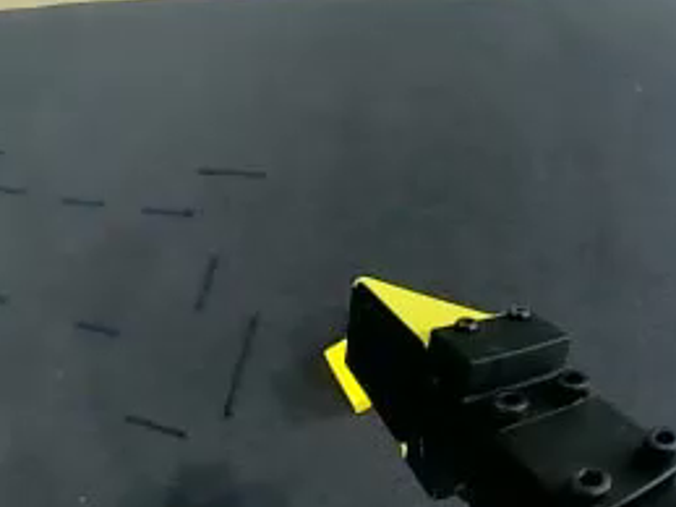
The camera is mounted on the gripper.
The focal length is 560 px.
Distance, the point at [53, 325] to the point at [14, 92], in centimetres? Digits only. 23.8
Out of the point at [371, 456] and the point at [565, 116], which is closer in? point at [371, 456]
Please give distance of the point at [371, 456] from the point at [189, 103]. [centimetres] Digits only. 26.6
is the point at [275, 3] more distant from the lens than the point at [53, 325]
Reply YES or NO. YES.
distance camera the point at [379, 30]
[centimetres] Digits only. 37.3
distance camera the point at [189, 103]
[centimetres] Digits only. 37.0
